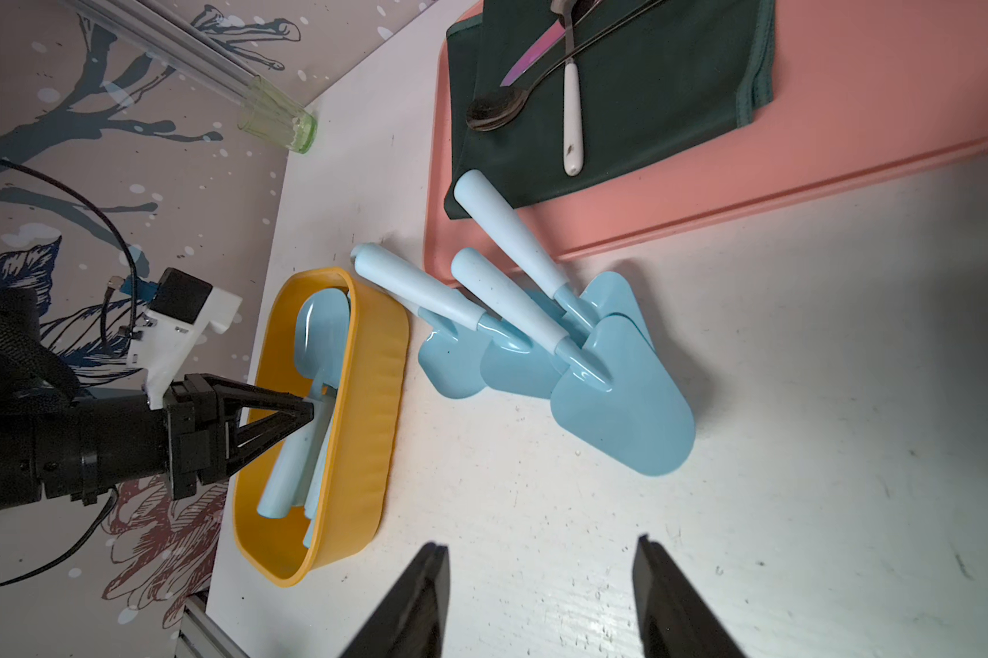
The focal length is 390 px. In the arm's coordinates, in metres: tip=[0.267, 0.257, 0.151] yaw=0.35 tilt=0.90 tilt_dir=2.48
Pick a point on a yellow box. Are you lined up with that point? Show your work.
Yellow box: pixel (368, 398)
Spot straight below the gripper: (686, 502)
Gap right in the picture ≈ -0.238 m
Gap up in the picture ≈ 0.062 m
Picture right, in the arm's axes = (cos(yaw), sin(yaw)) = (cos(0.35), sin(0.35)) = (0.939, 0.343)
Picture up, in the arm's axes = (-sin(yaw), cos(yaw)) = (-0.343, 0.939)
Move = gap right * picture right + gap up * picture up = -0.238 * (0.939, 0.343) + 0.062 * (-0.343, 0.939) = (-0.245, -0.023) m
Goal = tip + move = (0.267, 0.257) + (-0.245, -0.023) = (0.022, 0.234) m
Length of the move = sqrt((-0.245)^2 + (-0.023)^2) = 0.246 m
Lined up (within 0.02 m)? 0.246 >= 0.02, so no
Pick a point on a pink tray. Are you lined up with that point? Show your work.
Pink tray: pixel (912, 84)
Spot straight below the gripper: (686, 502)
Gap right in the picture ≈ 0.122 m
Gap up in the picture ≈ 0.181 m
Picture right, in the arm's axes = (cos(yaw), sin(yaw)) = (cos(0.35), sin(0.35)) = (0.939, 0.343)
Picture up, in the arm's axes = (-sin(yaw), cos(yaw)) = (-0.343, 0.939)
Move = gap right * picture right + gap up * picture up = 0.122 * (0.939, 0.343) + 0.181 * (-0.343, 0.939) = (0.052, 0.212) m
Goal = tip + move = (0.267, 0.257) + (0.052, 0.212) = (0.319, 0.469) m
Length of the move = sqrt(0.052^2 + 0.212^2) = 0.218 m
Lined up (within 0.02 m)? 0.218 >= 0.02, so no
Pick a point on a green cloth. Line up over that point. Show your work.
Green cloth: pixel (675, 77)
Spot straight below the gripper: (686, 502)
Gap right in the picture ≈ 0.018 m (measured parallel to the ground, though from here the point appears left of the landing spot)
Gap up in the picture ≈ 0.239 m
Picture right, in the arm's axes = (cos(yaw), sin(yaw)) = (cos(0.35), sin(0.35)) = (0.939, 0.343)
Picture up, in the arm's axes = (-sin(yaw), cos(yaw)) = (-0.343, 0.939)
Move = gap right * picture right + gap up * picture up = 0.018 * (0.939, 0.343) + 0.239 * (-0.343, 0.939) = (-0.065, 0.231) m
Goal = tip + move = (0.267, 0.257) + (-0.065, 0.231) = (0.202, 0.488) m
Length of the move = sqrt((-0.065)^2 + 0.231^2) = 0.240 m
Already lined up (within 0.02 m)? 0.240 >= 0.02, so no
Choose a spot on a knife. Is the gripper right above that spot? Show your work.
Knife: pixel (548, 41)
Spot straight below the gripper: (686, 502)
Gap right in the picture ≈ -0.074 m
Gap up in the picture ≈ 0.326 m
Picture right, in the arm's axes = (cos(yaw), sin(yaw)) = (cos(0.35), sin(0.35)) = (0.939, 0.343)
Picture up, in the arm's axes = (-sin(yaw), cos(yaw)) = (-0.343, 0.939)
Move = gap right * picture right + gap up * picture up = -0.074 * (0.939, 0.343) + 0.326 * (-0.343, 0.939) = (-0.181, 0.281) m
Goal = tip + move = (0.267, 0.257) + (-0.181, 0.281) = (0.086, 0.538) m
Length of the move = sqrt((-0.181)^2 + 0.281^2) = 0.334 m
Lined up (within 0.02 m)? 0.334 >= 0.02, so no
